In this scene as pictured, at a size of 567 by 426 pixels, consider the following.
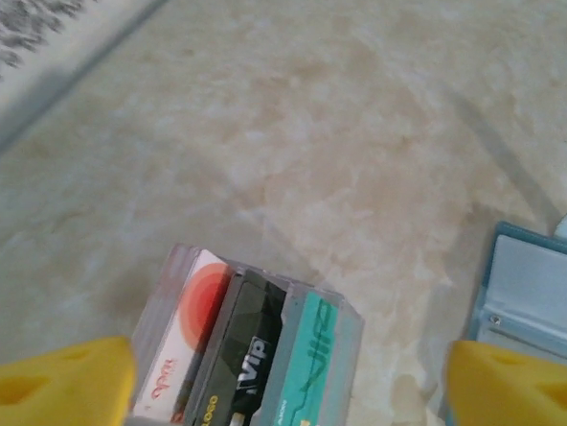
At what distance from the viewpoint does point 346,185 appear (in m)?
0.326

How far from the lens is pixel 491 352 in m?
0.081

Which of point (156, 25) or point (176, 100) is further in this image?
point (156, 25)

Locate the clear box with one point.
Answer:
(166, 290)

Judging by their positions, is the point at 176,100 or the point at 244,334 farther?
the point at 176,100

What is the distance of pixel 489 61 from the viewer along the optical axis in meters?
0.389

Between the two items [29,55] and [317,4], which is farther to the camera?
[317,4]

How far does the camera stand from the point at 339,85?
0.385 m

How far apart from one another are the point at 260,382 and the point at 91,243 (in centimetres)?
19.1

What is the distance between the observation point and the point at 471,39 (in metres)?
0.406

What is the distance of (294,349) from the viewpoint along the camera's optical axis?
0.700 feet

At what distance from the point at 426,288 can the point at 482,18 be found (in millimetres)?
333

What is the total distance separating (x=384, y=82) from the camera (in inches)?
15.09

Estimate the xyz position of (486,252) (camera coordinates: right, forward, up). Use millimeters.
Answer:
(156, 287, -31)

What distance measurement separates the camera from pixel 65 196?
340 millimetres

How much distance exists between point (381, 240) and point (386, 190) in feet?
0.156

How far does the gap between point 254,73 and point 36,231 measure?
257 millimetres

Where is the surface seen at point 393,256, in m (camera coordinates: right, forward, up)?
(0.085, 0.291, -0.034)
